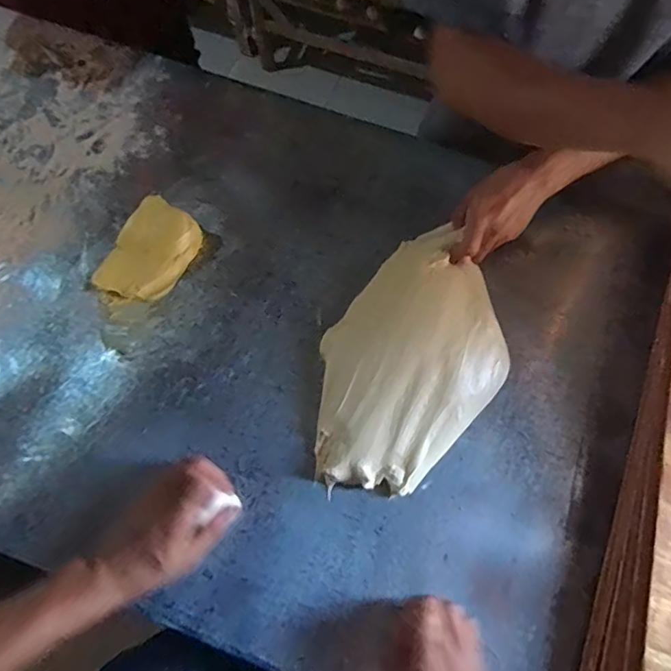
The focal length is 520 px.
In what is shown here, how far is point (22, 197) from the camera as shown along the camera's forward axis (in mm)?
688

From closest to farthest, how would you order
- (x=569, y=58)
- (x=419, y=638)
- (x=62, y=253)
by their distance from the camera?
(x=419, y=638)
(x=569, y=58)
(x=62, y=253)

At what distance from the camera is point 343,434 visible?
0.551 metres

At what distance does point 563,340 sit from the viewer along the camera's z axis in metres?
0.604

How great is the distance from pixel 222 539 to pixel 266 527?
4.4 cm

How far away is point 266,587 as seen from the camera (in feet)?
1.734

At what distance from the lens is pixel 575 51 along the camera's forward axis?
556mm

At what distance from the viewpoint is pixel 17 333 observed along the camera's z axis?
0.635 meters

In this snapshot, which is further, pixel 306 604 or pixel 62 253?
pixel 62 253

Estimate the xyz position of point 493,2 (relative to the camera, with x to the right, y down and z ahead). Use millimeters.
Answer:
(160, -338, 497)

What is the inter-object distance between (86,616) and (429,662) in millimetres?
285

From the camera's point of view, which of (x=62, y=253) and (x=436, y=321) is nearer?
(x=436, y=321)

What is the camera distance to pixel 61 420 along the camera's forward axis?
0.593 meters

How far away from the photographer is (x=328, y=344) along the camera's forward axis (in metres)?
0.591

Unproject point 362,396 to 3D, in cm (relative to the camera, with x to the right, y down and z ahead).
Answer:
(3.0, 6.2, 55.3)

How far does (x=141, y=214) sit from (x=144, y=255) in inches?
1.99

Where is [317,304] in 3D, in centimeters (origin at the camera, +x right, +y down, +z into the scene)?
(-2.0, -3.8, 62.3)

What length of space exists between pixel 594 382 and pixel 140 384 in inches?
20.04

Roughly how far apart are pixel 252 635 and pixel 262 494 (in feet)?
0.401

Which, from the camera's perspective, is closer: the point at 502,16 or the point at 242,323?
the point at 502,16

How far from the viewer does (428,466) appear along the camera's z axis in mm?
551

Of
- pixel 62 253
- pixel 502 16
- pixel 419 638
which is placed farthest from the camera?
pixel 62 253

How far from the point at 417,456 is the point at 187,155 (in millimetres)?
489
